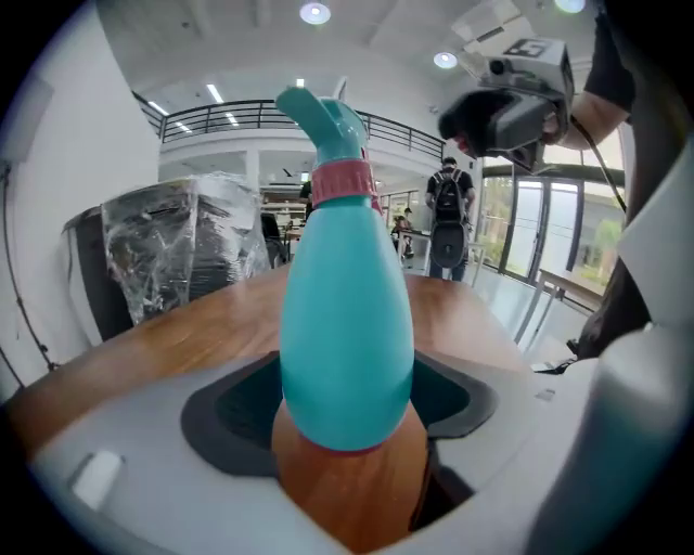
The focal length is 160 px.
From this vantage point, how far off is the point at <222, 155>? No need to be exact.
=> Its depth is about 2.52 meters.
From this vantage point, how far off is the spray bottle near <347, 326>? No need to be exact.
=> Its depth is about 0.05 meters.
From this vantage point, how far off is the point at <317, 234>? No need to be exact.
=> Its depth is about 0.06 meters.
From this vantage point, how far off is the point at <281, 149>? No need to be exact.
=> Its depth is about 2.71 meters.
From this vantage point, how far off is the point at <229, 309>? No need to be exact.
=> Its depth is about 0.26 meters.
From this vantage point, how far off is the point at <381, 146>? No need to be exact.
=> Its depth is about 3.20 meters.
